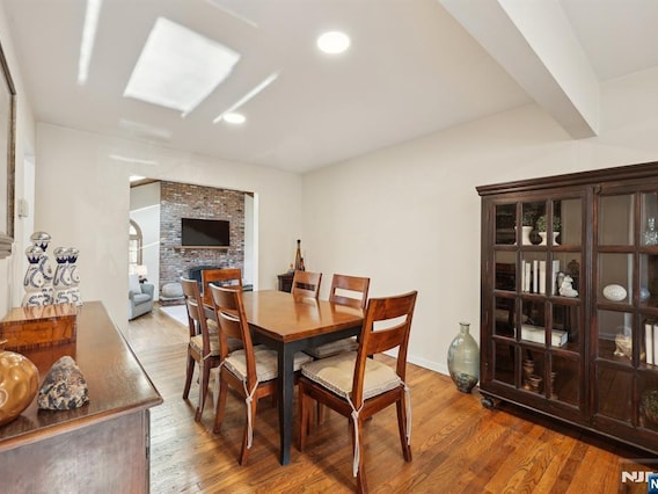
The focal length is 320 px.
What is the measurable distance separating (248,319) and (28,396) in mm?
1306

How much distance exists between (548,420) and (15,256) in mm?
3550

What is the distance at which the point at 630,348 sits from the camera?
6.31ft

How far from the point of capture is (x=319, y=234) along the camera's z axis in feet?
15.0

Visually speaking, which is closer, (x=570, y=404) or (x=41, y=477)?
(x=41, y=477)

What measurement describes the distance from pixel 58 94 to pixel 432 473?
3.53 m

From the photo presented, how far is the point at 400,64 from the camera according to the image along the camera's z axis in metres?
2.01

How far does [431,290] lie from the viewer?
10.5ft

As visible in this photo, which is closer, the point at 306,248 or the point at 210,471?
the point at 210,471

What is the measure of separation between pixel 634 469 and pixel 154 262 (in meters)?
8.38

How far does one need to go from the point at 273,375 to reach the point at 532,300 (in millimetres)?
1822

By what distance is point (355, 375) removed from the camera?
1.59 meters

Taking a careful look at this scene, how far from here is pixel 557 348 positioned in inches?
85.4

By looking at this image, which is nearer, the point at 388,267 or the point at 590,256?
the point at 590,256

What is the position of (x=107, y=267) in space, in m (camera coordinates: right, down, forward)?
(-2.27, 0.21, 3.23)

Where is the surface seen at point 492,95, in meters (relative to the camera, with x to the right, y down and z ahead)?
(1.22, -1.13, 2.45)

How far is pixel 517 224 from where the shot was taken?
234cm

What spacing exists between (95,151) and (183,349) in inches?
91.9

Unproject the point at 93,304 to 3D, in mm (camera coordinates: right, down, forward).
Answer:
(-1565, 379, 2096)

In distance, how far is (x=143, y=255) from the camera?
777 centimetres

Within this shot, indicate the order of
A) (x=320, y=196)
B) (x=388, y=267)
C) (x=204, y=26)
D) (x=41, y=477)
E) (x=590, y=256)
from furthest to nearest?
1. (x=320, y=196)
2. (x=388, y=267)
3. (x=590, y=256)
4. (x=204, y=26)
5. (x=41, y=477)

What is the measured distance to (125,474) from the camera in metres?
0.74

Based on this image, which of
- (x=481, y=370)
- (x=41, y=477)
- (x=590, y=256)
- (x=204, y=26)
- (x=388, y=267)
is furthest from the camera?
(x=388, y=267)
